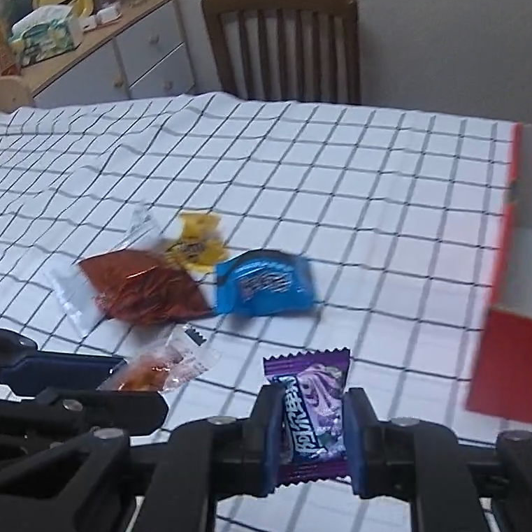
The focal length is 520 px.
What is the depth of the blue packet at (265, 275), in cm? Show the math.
Physical size ≈ 5.1 cm
Endpoints: (265, 249), (265, 315)
Apparent size = 315 - 249 = 66 px
Distance = focal length × physical size / apparent size = 520 × 5.1 / 66 = 40.2 cm
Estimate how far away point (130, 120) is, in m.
0.70
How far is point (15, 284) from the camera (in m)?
0.47
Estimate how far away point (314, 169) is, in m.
0.55
